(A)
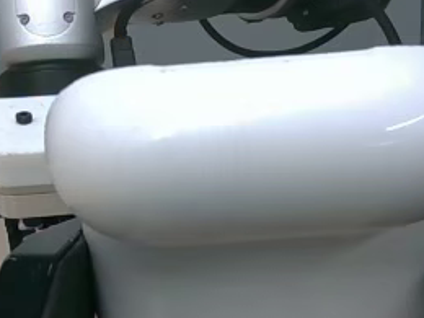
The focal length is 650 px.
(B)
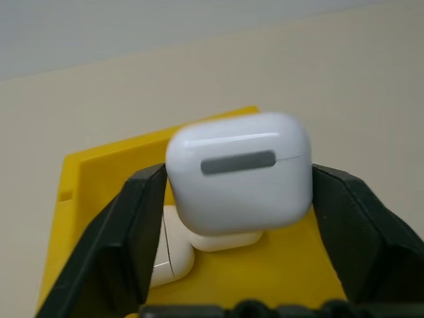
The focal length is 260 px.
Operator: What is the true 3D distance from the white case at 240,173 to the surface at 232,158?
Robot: 6 millimeters
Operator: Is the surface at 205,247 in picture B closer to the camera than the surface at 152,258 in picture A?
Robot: Nope
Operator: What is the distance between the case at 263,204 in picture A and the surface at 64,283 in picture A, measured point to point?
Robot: 27 millimeters
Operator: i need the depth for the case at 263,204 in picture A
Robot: 73 millimeters
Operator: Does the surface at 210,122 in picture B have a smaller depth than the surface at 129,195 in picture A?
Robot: Nope
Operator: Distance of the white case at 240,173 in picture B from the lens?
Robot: 86 millimeters
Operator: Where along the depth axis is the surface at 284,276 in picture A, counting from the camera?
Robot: 85 millimeters
